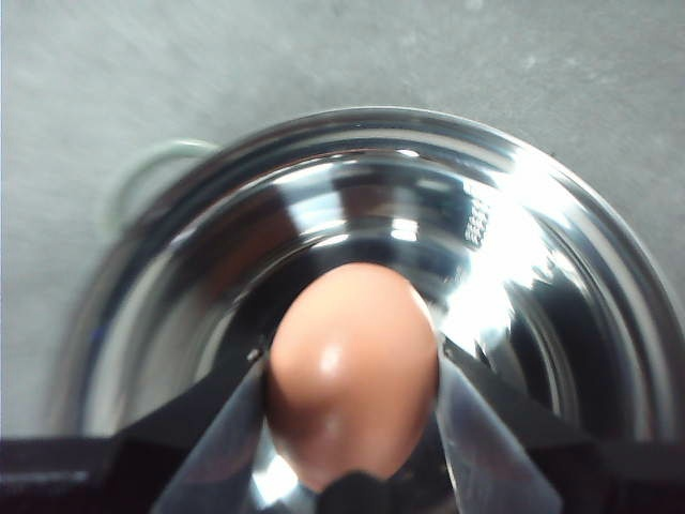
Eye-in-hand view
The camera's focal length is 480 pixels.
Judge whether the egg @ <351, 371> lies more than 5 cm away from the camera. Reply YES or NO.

YES

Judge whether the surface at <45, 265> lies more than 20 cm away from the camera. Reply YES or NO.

YES

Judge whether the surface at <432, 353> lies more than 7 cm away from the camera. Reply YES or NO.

YES

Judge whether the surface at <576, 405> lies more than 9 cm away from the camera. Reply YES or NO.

YES

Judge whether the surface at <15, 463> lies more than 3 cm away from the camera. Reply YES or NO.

YES

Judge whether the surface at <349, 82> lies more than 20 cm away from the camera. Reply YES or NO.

YES

